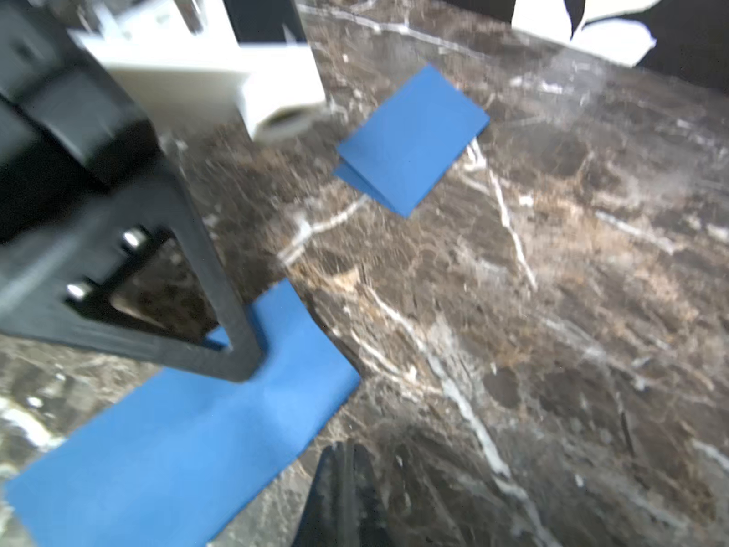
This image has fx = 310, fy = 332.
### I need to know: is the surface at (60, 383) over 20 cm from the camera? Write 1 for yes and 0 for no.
0

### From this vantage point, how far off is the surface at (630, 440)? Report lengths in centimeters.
13 cm

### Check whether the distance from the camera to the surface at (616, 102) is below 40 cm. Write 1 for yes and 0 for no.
1

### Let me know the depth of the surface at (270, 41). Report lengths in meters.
0.12 m

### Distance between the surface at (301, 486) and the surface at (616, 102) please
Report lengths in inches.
14 in

